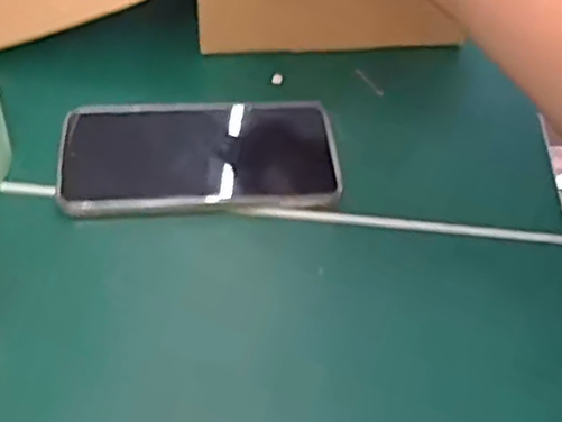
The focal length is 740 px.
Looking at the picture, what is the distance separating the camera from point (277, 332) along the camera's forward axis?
461 mm

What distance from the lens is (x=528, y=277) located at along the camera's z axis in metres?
0.440

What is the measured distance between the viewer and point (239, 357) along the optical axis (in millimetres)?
457

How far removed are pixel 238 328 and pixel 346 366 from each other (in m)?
0.068

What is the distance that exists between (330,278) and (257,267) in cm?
4.5

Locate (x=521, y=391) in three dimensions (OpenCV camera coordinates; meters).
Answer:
(0.134, 0.099, 0.442)

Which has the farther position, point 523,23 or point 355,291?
point 355,291

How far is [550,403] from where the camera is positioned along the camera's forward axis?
0.437m

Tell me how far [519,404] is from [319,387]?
0.113 metres

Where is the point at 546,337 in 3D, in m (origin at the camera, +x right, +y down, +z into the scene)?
(0.148, 0.069, 0.438)

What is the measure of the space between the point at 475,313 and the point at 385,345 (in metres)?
0.055

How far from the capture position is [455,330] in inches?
17.79

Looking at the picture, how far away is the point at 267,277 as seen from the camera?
1.511 feet

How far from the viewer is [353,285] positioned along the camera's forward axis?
460 millimetres

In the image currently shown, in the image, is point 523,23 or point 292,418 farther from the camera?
point 292,418

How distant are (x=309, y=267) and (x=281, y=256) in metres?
0.018

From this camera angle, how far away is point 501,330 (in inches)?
17.55

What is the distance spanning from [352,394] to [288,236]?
9.9 centimetres

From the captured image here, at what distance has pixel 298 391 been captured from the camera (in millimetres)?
456

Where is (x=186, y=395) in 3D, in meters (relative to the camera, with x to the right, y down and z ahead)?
(-0.056, 0.107, 0.448)
